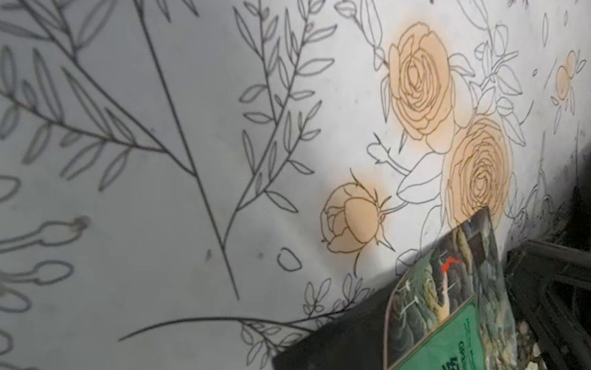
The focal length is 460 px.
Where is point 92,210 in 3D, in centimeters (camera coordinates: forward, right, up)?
(7.9, -3.2, -0.4)

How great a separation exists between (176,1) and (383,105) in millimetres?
54

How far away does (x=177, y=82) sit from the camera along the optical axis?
0.284 ft

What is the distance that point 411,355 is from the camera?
4.94 inches

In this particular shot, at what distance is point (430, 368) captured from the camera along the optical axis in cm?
13.0

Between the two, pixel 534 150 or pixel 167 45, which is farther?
pixel 534 150

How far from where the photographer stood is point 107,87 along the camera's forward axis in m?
0.080

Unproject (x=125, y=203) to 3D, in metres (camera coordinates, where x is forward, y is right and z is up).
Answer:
(0.082, -0.028, -0.003)

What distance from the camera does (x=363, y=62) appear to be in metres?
0.113

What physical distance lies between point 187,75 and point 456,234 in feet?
0.299

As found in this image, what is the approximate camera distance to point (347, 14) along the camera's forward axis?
10.9 centimetres

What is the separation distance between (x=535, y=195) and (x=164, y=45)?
14.8cm

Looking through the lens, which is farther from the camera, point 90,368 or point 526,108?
point 526,108

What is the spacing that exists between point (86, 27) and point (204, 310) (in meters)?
0.048

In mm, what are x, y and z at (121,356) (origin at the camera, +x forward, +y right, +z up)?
(82, -29, -28)

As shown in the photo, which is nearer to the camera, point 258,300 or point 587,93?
point 258,300

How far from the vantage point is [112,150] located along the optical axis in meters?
0.081

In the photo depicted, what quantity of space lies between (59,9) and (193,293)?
47mm

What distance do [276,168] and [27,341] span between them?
2.01 inches

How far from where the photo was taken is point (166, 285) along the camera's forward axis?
3.39 inches

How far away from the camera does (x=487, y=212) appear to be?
15.0 centimetres

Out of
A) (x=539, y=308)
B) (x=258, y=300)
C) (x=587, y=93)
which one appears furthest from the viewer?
(x=587, y=93)

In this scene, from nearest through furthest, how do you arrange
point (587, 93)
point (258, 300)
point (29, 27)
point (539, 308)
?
point (29, 27) → point (258, 300) → point (539, 308) → point (587, 93)
